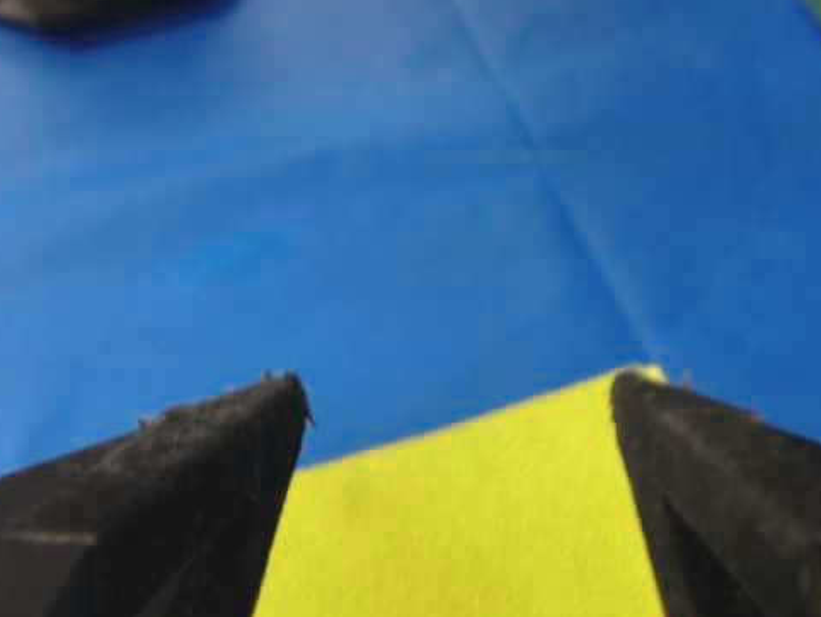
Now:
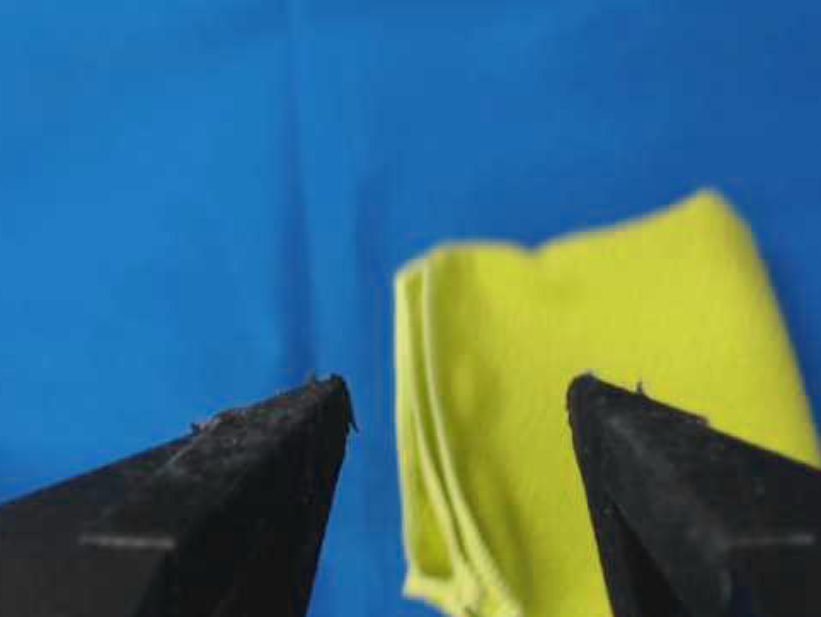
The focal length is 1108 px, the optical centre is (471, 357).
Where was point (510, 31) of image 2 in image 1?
[178, 279]
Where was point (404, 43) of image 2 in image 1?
[75, 305]
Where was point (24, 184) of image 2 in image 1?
out of view
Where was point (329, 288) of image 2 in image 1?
hidden
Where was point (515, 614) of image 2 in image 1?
out of view
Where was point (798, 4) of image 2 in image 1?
[443, 219]
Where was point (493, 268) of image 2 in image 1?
hidden
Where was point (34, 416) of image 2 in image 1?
out of view
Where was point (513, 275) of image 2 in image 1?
hidden
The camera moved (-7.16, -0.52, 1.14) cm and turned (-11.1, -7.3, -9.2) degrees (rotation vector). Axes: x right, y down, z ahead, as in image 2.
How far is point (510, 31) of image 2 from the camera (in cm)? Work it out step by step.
Match in image 1: (178, 279)
Lens distortion: small
Without the rotation = (178, 279) rotated by (11.1, 7.3, 9.2) degrees = (351, 27)
Parallax in x = 351 - 510 = -159 px
Pixels from centre = 351 - 471 = -120 px
Depth = (focal length * move right - pixels from centre * move ahead) / parallax = (1108 * (-7.16) - (-120) * 1.14) / (-159) = (-7933.28 - (-136.8)) / (-159) = -7796.48 / (-159) = 49.0 cm
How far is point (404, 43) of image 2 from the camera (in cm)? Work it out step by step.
Match in image 1: (75, 305)
Lens distortion: small
Without the rotation = (75, 305) rotated by (11.1, 7.3, 9.2) degrees = (248, 40)
Parallax in x = 248 - 404 = -156 px
Pixels from centre = 248 - 471 = -223 px
Depth = (focal length * move right - pixels from centre * move ahead) / parallax = (1108 * (-7.16) - (-223) * 1.14) / (-156) = (-7933.28 - (-254.22)) / (-156) = -7679.06 / (-156) = 49.2 cm
